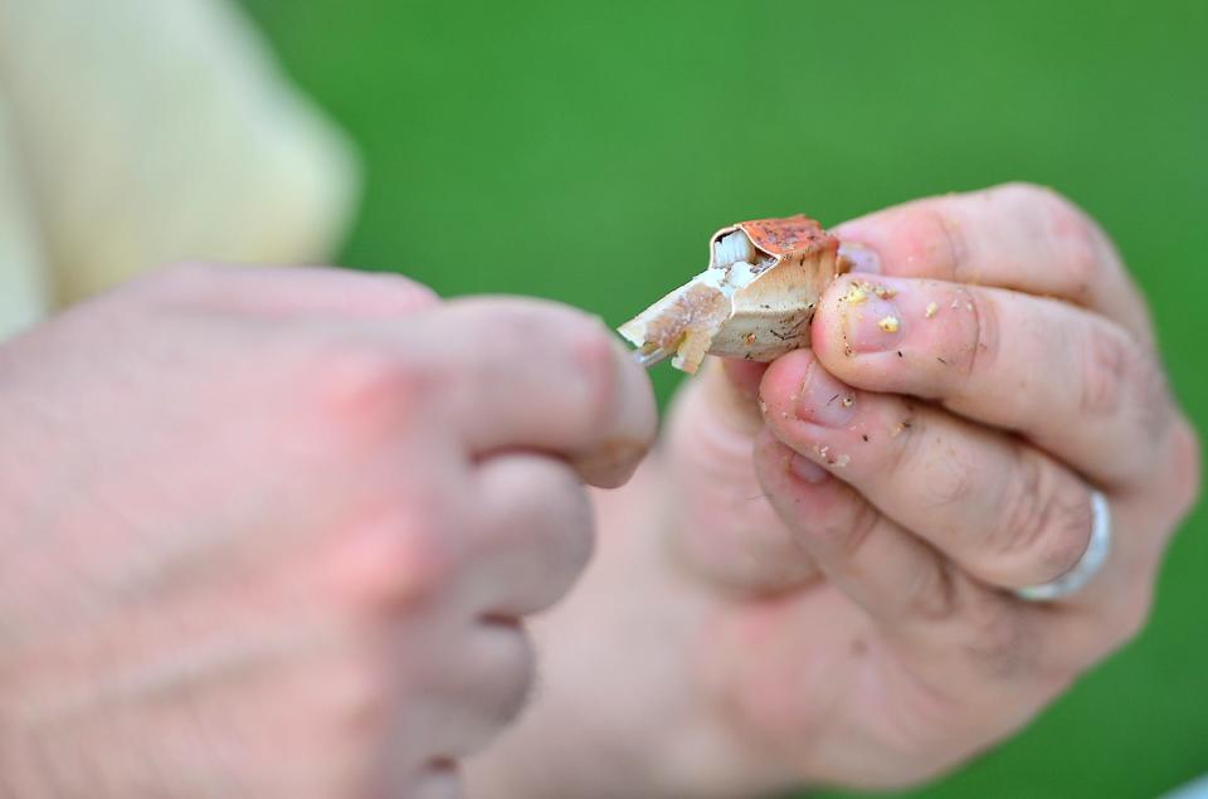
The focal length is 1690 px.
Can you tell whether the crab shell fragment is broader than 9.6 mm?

Yes

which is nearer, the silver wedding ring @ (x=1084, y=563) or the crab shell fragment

Of the silver wedding ring @ (x=1084, y=563) and the crab shell fragment, nearest the camera position is the crab shell fragment.

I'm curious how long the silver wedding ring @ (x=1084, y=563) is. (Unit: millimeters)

Taking its longest dimension, the silver wedding ring @ (x=1084, y=563) measures about 21 mm.

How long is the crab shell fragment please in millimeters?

The longest side of the crab shell fragment is approximately 38 mm.

